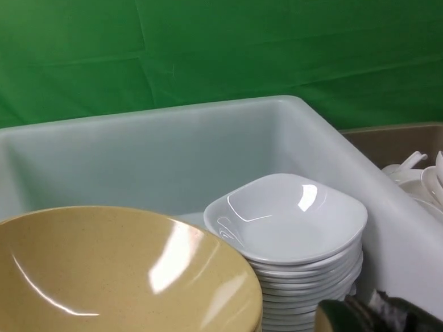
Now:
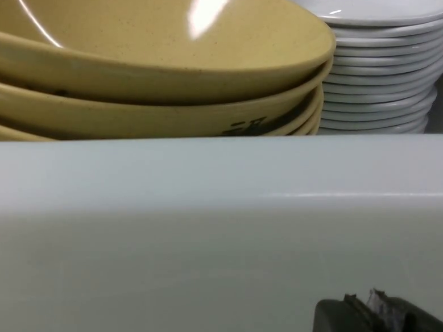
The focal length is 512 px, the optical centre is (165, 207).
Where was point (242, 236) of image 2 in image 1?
out of view
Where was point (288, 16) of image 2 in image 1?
[230, 261]
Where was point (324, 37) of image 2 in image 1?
[255, 292]
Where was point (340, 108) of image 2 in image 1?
[277, 317]
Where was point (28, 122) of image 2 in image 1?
out of view
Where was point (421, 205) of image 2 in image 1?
out of view
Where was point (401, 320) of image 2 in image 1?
on the gripper
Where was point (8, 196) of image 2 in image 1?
out of view
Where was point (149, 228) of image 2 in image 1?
out of view
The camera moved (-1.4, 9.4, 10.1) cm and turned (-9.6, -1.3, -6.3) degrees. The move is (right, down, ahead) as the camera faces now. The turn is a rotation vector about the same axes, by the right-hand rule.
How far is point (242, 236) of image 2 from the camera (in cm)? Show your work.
Same point in image 1: out of view, so can't triangulate
Estimated depth ≈ 14.3 cm
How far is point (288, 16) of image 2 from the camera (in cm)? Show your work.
Same point in image 1: (230, 261)
Lens distortion: small
With the camera's turn undone = (230, 261) rotated by (9.6, 1.3, 6.3) degrees = (240, 183)
Shift in y = 183 − 16 = 167 px
Pixels from centre = 183 − 207 = -24 px
Depth = (focal length × move down − pixels from centre × move ahead) / shift = (512 × 9.4 − (-24) × 10.1) / 167 = (4812.8 − (-242.4)) / 167 = 5055.2 / 167 = 30.3 cm
